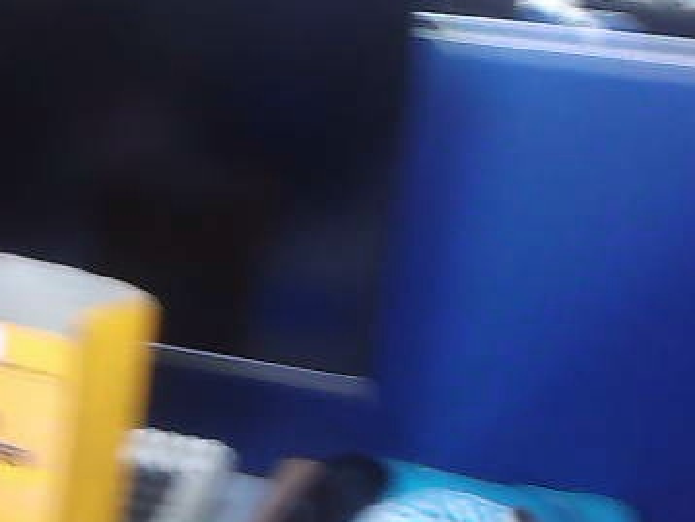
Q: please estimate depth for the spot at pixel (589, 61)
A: 717 mm
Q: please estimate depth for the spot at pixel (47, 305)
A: 578 mm
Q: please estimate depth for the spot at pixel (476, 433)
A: 833 mm
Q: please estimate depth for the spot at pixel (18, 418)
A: 476 mm
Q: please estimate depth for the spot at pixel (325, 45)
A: 623 mm
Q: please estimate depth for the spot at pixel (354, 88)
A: 630 mm
